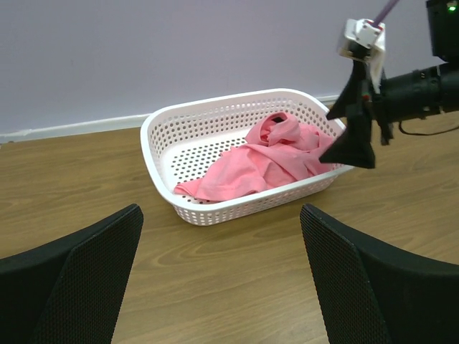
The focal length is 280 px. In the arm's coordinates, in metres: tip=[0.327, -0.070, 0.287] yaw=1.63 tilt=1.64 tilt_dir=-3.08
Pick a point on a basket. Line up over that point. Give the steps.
Basket: at (237, 208)
Spot straight below the gripper: (209, 338)
Gap right in the image ≈ 0.033 m
Gap up in the image ≈ 0.162 m
Image right, in the arm's axes = (cos(yaw), sin(yaw)) = (cos(1.63), sin(1.63)) = (-0.059, 0.998)
Image up, in the arm's axes = (-sin(yaw), cos(yaw)) = (-0.998, -0.059)
Move = gap right × image right + gap up × image up = 0.033 × (-0.059, 0.998) + 0.162 × (-0.998, -0.059) = (-0.164, 0.023) m
Target = tip + move = (0.327, -0.070) + (-0.164, 0.023) = (0.163, -0.047) m
Distance to move = √((-0.164)² + 0.023²) = 0.166 m
Lined up before the move (within 0.02 m)? 0.166 ≥ 0.02, so no
